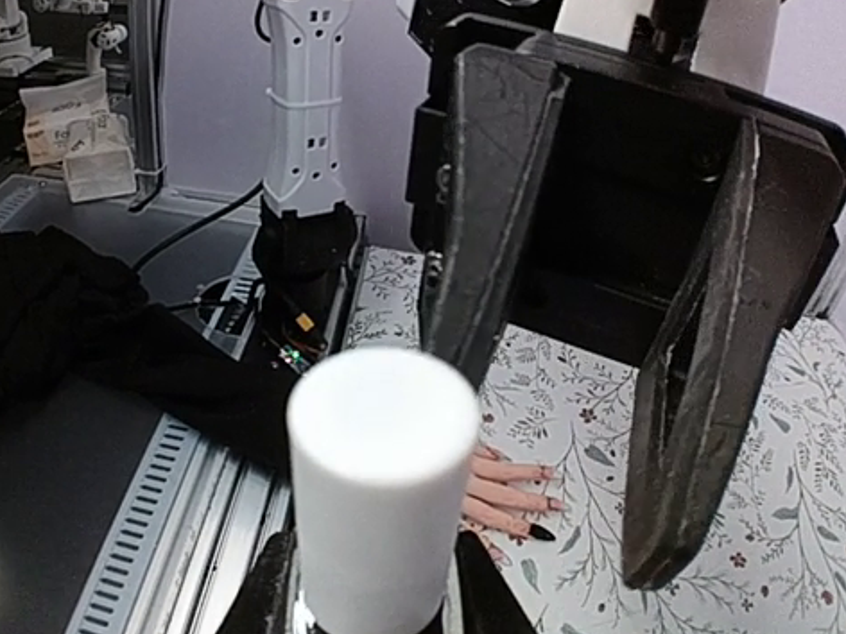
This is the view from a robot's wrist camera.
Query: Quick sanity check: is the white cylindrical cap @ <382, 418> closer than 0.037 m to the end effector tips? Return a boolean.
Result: false
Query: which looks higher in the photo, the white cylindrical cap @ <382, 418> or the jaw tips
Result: the white cylindrical cap @ <382, 418>
